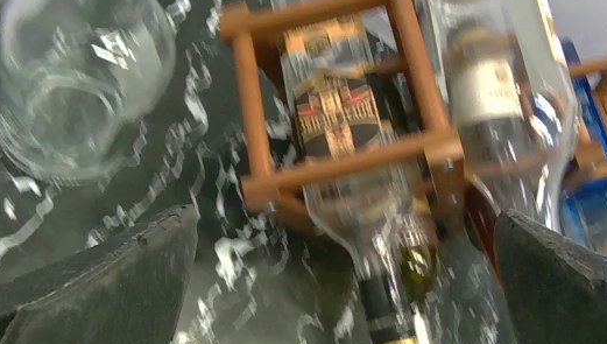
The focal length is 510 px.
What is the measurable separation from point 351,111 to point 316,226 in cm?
9.0

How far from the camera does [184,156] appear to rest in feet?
1.482

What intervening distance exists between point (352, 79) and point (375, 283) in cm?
13.3

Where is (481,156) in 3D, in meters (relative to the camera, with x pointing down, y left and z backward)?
(-0.009, -0.111, -0.304)

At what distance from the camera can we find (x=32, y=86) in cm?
29.3

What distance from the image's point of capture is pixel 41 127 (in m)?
0.323

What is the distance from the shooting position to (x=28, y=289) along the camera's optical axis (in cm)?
9.0

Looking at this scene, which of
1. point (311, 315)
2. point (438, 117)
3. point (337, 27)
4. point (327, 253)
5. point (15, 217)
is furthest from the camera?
point (327, 253)

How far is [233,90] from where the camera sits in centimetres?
50.1

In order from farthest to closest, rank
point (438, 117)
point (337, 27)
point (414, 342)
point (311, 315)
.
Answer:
point (311, 315)
point (337, 27)
point (414, 342)
point (438, 117)

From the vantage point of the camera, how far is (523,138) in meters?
0.290

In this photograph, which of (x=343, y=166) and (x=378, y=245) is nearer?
(x=343, y=166)

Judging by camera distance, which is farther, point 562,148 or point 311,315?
point 311,315

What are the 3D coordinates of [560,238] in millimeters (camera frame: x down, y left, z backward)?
(15, -59, -109)

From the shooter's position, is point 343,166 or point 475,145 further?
point 475,145

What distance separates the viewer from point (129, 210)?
1.353ft

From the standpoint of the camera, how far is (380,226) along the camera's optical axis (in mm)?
319

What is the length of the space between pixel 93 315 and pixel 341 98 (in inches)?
9.97

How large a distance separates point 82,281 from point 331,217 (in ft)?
0.761

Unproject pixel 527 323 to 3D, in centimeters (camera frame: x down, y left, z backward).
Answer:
(3.7, -5.4, -11.8)

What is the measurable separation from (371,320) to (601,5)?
1.478ft

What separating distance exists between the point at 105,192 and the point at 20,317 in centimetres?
35.2

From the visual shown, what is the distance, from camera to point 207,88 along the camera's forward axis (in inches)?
19.22
